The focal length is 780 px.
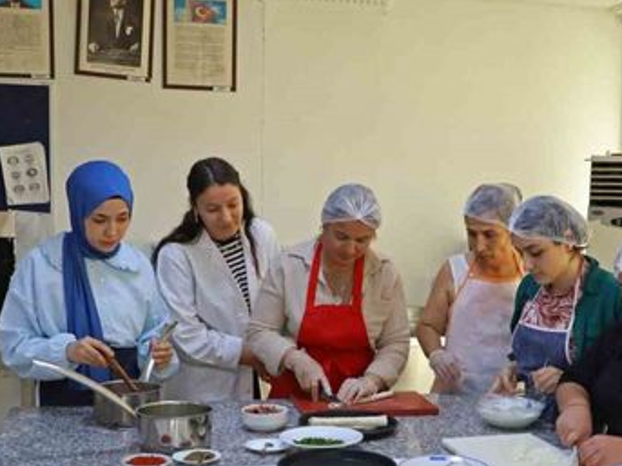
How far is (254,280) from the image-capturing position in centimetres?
275

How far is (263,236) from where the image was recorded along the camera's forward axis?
2.83 metres

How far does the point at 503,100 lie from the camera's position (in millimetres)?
3986

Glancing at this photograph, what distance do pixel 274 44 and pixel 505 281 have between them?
6.16ft

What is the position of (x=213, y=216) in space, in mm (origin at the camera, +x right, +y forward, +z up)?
(-325, 2663, 54)

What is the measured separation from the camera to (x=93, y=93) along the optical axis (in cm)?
369

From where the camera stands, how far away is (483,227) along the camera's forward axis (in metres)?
2.43

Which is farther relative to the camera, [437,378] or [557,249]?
[437,378]

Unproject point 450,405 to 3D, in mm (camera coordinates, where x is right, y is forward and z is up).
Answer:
(383, 2097, -474)

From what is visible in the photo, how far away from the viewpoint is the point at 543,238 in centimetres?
197

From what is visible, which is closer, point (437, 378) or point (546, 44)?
point (437, 378)

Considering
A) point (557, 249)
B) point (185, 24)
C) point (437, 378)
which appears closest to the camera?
point (557, 249)

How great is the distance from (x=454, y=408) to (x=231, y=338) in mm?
862

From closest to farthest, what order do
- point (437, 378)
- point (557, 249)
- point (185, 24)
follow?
point (557, 249), point (437, 378), point (185, 24)

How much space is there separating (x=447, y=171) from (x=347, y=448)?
247 centimetres

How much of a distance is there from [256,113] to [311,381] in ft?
6.42

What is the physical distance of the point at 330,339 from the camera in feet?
7.56

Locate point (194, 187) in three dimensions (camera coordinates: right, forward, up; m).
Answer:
(-0.39, 2.69, 0.15)

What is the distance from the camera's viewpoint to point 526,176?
4040mm

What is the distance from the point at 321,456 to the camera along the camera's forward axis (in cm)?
161

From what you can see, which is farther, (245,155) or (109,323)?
(245,155)

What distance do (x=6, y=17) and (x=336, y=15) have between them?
1.48 meters

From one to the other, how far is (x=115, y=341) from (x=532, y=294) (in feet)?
3.76
